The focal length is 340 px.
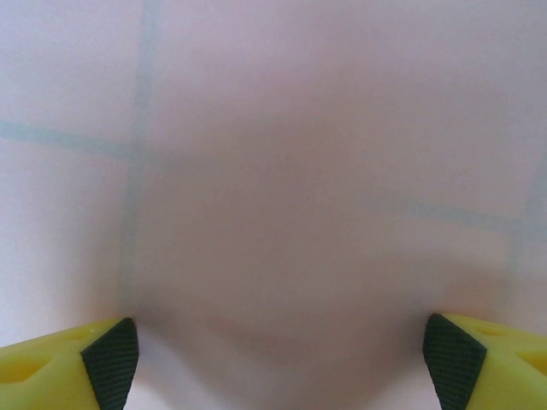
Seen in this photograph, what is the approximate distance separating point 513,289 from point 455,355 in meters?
0.03

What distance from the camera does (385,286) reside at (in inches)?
3.51

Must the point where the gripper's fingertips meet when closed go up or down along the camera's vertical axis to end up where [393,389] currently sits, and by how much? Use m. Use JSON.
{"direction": "down", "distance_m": 0.017}

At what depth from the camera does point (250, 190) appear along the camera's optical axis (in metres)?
0.09

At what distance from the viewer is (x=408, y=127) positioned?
0.08 meters

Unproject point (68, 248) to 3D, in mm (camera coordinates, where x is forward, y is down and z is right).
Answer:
(89, 11, -54)

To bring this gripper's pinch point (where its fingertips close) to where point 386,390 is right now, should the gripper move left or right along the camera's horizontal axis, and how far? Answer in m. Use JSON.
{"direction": "right", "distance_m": 0.031}

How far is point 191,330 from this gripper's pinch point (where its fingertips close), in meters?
0.03

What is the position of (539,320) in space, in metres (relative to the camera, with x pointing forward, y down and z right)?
(0.090, 0.030, 0.072)

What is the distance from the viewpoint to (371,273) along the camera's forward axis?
8.9 centimetres

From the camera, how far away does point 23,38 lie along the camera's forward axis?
0.08m

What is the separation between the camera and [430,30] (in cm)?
7.6

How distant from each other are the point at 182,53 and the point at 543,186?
0.306 feet

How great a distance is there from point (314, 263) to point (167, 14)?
6.9cm

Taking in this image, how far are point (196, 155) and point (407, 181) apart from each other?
0.05 m

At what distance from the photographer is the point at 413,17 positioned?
2.96 inches

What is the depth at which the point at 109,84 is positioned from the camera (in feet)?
0.26

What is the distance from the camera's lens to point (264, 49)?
0.08 m

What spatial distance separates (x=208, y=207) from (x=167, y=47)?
0.04 meters

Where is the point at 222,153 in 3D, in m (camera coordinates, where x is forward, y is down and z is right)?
(0.083, -0.014, -0.012)

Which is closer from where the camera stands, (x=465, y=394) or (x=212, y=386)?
(x=465, y=394)

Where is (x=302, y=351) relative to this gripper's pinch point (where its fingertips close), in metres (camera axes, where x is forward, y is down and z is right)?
(0.001, 0.006, 0.006)

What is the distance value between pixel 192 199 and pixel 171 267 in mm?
20
